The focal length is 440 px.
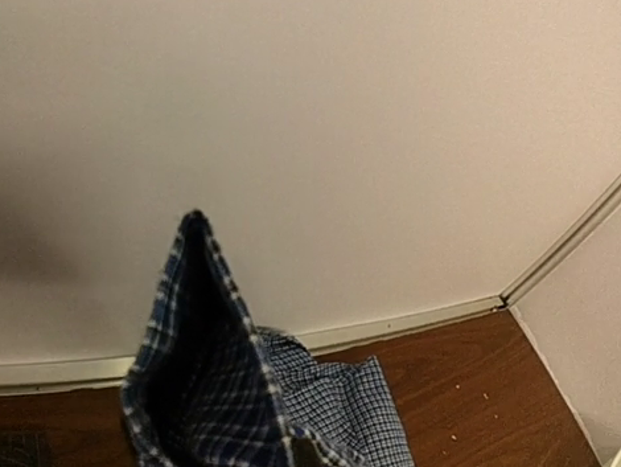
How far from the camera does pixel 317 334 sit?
549 mm

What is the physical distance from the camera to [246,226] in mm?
349

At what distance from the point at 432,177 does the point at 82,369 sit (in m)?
0.383

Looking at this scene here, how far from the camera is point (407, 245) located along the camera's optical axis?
49.4 centimetres

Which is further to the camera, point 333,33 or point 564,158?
point 564,158

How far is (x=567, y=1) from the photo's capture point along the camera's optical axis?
0.303m

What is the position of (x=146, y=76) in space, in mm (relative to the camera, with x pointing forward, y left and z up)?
(218, 88, 85)

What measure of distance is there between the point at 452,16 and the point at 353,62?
0.268 ft

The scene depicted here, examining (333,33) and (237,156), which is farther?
(237,156)

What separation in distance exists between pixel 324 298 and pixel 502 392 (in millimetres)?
360

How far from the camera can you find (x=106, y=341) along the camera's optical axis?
385 mm

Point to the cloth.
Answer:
[205,400]

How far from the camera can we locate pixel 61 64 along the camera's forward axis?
0.619 feet

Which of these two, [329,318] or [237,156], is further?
[329,318]

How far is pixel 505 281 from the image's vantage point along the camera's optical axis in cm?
78.5

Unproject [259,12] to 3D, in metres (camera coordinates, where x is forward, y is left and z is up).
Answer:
(0.219, 0.026, 0.119)

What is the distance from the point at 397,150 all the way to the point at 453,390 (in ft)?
1.277

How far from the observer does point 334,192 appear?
0.366 meters
